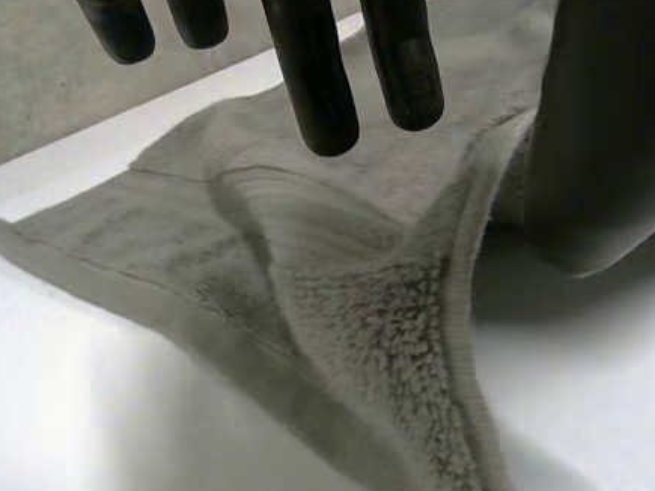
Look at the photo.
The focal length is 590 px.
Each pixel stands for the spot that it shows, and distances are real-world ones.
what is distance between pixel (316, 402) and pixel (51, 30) ~571mm.
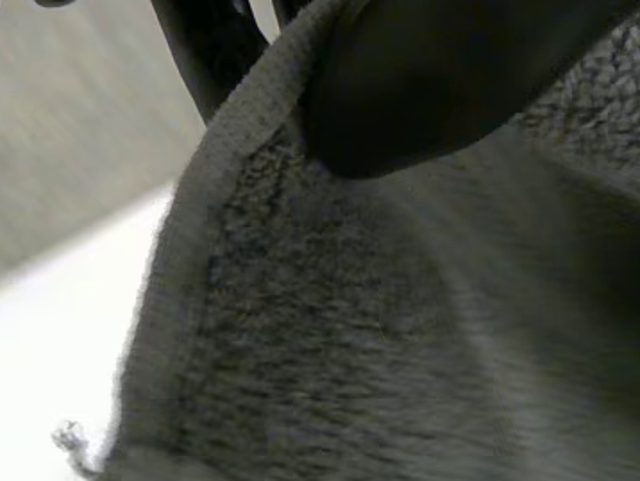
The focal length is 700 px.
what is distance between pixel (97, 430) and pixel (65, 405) ~45mm.
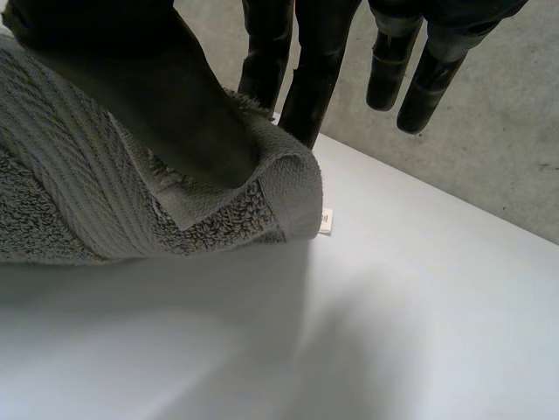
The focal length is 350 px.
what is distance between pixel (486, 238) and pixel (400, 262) ~204mm.
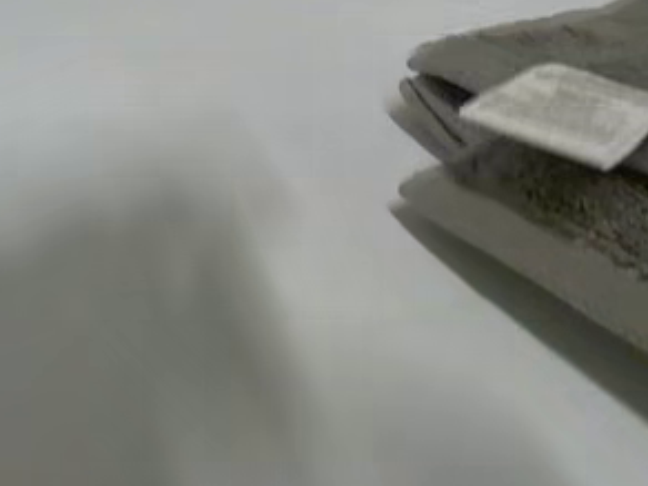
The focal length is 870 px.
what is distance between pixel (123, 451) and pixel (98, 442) ~6mm.
